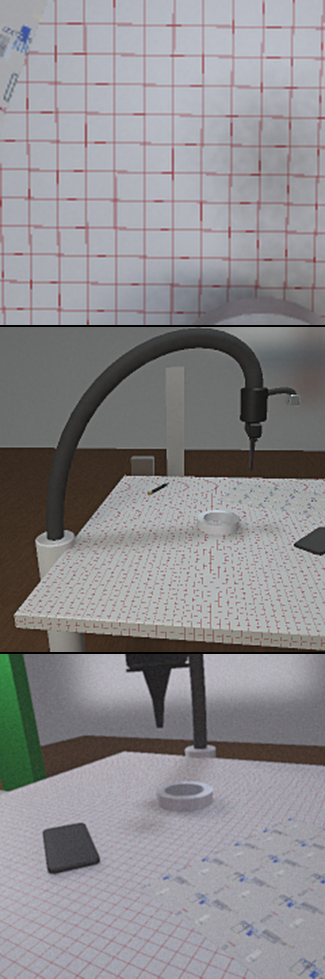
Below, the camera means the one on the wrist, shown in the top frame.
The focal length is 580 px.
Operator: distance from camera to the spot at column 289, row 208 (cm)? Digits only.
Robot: 30.3
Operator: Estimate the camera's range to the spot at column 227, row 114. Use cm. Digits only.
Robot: 30.2
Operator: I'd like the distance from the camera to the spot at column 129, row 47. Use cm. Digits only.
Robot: 30.6
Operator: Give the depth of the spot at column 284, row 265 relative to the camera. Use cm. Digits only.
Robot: 30.7
